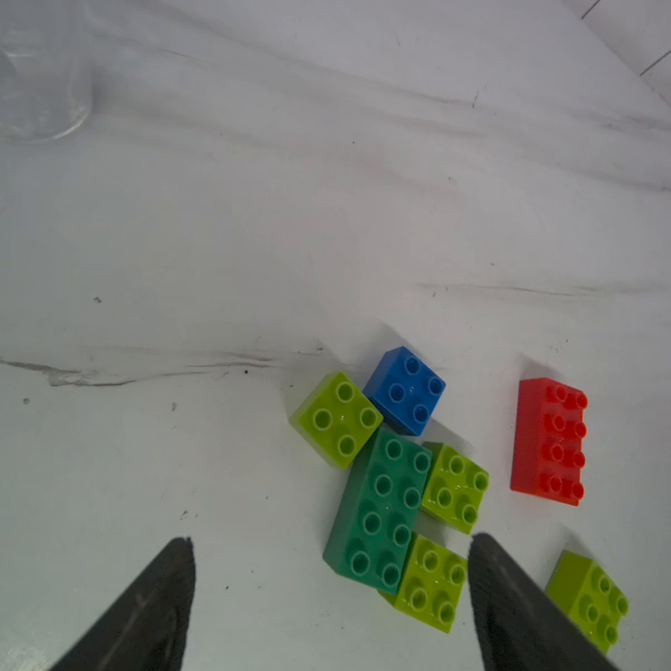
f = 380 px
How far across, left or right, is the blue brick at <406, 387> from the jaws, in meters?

Measured sideways from the fingers, the position of the blue brick at <406, 387> is 0.042 m to the right.

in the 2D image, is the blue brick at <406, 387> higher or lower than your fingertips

In the 2D image, the blue brick at <406, 387> appears higher than the fingertips.

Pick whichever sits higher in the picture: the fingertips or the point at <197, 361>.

The point at <197, 361> is higher in the picture.

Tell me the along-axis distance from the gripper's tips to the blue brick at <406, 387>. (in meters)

Only counting the approach direction, the blue brick at <406, 387> is forward of the fingertip plane by 0.095 m.

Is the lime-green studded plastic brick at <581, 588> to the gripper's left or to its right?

To center on the lime-green studded plastic brick at <581, 588>, the arm must translate right.

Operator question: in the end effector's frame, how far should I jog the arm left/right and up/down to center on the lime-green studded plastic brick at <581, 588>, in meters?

The sideways and vertical offset from the gripper's axis to the lime-green studded plastic brick at <581, 588> is 0.140 m to the right and 0.119 m down.

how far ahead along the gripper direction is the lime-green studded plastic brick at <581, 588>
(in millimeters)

The forward offset of the lime-green studded plastic brick at <581, 588> from the gripper's fingertips along the gripper's pointing direction is 63 mm.

